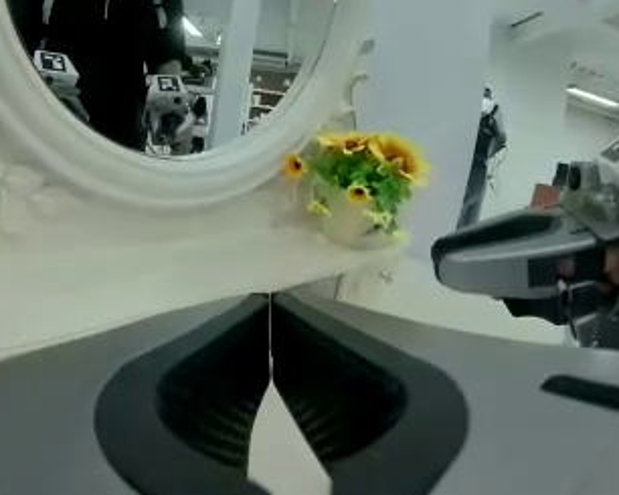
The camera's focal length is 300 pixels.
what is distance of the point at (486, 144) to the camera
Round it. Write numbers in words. two hundred twenty-two centimetres
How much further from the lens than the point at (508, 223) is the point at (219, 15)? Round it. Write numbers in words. one hundred ninety-eight centimetres
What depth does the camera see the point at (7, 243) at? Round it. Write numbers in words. twenty-one centimetres
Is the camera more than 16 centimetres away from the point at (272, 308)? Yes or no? no
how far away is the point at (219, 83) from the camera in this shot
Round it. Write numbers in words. two hundred fifty-one centimetres
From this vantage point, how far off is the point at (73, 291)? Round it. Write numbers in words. twenty-two centimetres
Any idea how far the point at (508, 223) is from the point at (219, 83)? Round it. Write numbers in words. two hundred ninety-two centimetres
